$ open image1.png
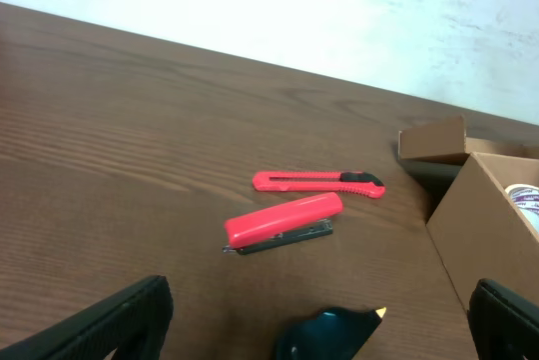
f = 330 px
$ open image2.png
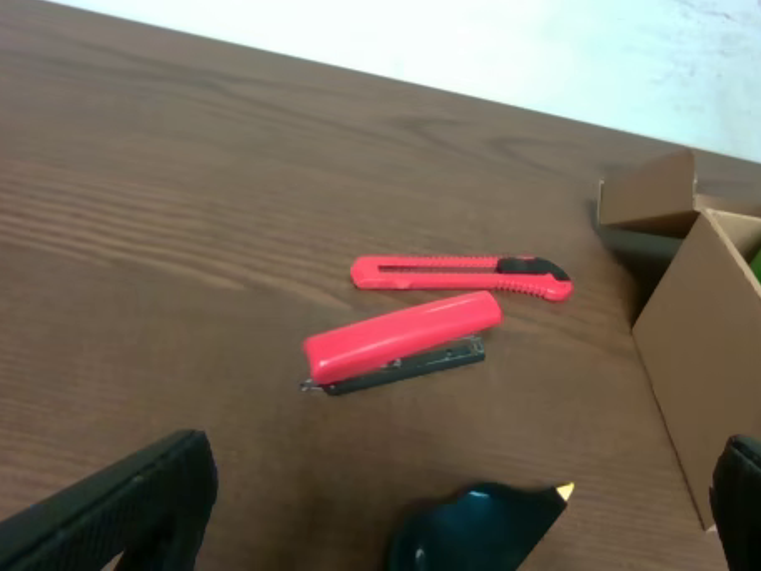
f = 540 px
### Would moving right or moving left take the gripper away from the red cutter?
left

